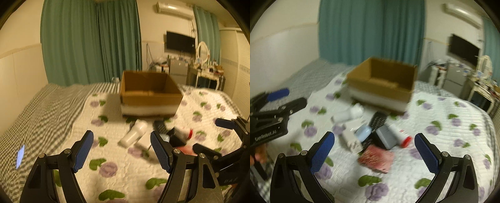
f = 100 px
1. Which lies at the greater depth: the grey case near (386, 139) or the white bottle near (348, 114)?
The farther one is the white bottle.
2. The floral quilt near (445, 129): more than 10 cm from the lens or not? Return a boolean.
true
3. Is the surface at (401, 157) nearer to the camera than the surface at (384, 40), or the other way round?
The surface at (401, 157) sits closer.
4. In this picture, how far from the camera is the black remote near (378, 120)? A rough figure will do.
31 cm.
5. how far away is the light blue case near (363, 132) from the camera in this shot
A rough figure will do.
Approximately 25 cm.
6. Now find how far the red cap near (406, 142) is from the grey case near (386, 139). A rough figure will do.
About 6 cm, straight-line.
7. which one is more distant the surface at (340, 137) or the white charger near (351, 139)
The surface at (340, 137) is the more distant one.
